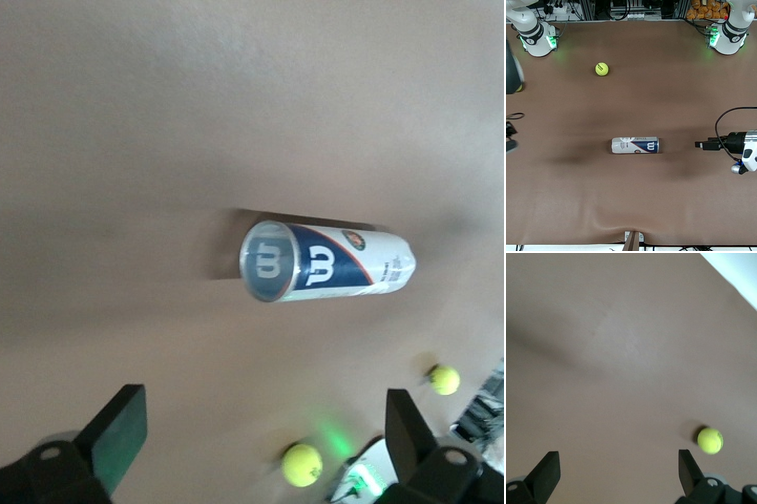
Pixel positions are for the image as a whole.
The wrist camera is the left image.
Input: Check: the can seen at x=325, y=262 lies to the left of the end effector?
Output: No
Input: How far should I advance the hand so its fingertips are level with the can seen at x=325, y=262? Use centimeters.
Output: 21.0 cm ahead.
